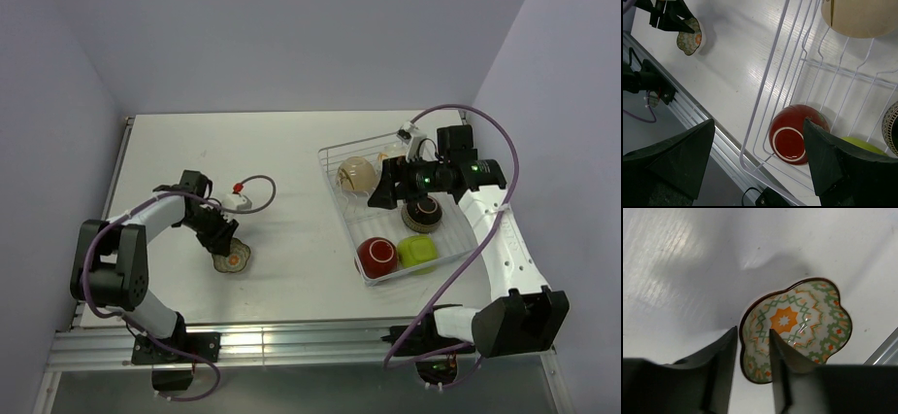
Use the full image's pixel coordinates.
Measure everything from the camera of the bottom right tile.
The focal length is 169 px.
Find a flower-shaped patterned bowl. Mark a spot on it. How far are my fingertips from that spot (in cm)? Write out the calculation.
Where the fingertips would meet: pixel (753, 332), depth ≈ 14.9 cm
Flower-shaped patterned bowl: pixel (803, 324), depth ≈ 16.8 cm
Forward = object depth - fingertip depth = 16.8 - 14.9 = 1.9 cm
Right of the fingertips ≈ 4.9 cm
Down from the fingertips ≈ -0.6 cm
Distance = sqrt(forward^2 + right^2 + down^2) = sqrt(1.9^2 + 4.9^2 + (-0.6)^2) = 5.3 cm
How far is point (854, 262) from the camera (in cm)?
16.3
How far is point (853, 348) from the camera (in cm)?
21.7
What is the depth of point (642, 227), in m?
0.110
